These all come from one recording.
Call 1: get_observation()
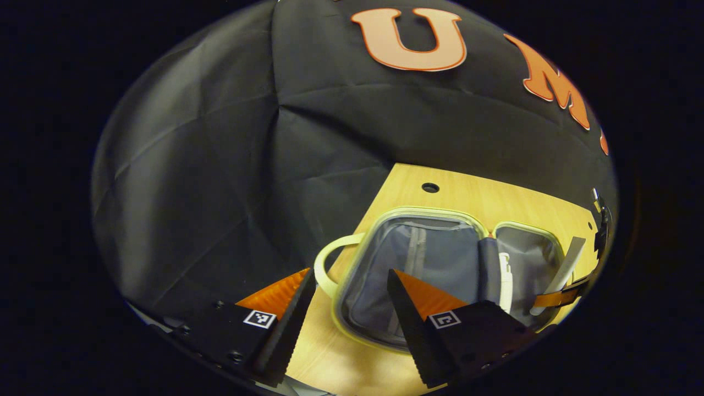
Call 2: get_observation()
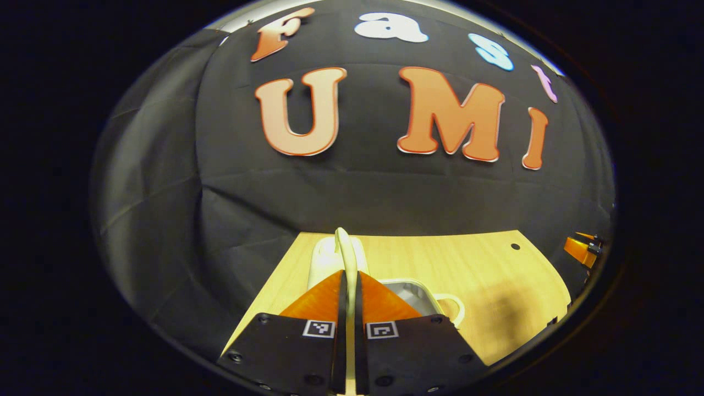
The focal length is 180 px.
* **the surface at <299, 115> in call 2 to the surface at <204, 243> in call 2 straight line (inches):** 31
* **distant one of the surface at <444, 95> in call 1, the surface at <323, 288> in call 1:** surface at <444, 95> in call 1
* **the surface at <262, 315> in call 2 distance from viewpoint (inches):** 3
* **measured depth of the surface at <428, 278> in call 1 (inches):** 10
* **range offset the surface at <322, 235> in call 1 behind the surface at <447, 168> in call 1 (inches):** 8
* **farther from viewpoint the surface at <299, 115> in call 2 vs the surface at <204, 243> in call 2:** surface at <204, 243> in call 2
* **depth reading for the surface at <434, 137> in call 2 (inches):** 19
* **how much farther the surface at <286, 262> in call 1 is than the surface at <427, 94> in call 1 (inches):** 13
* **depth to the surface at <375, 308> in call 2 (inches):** 4
